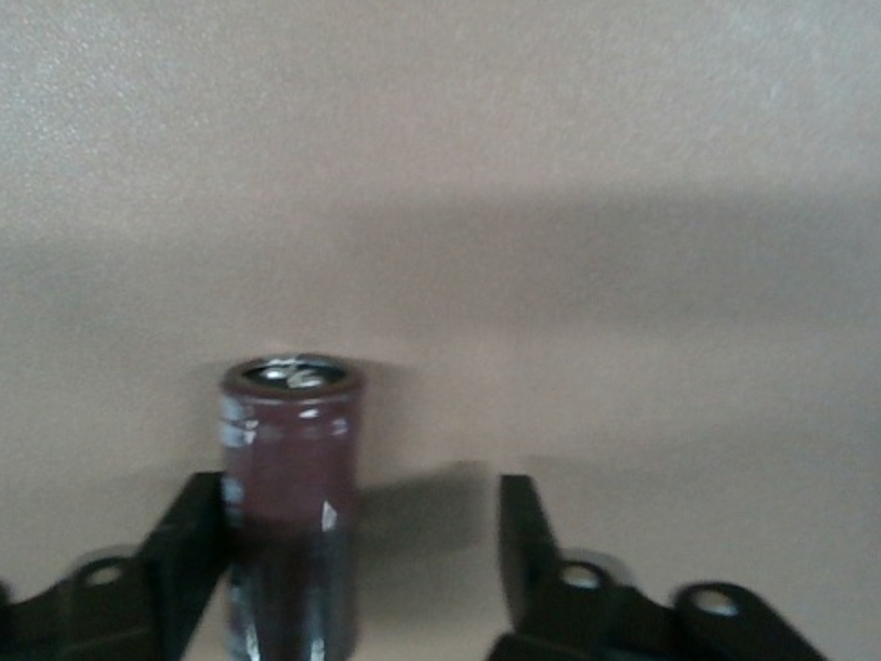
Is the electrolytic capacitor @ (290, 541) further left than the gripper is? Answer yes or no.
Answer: Yes.
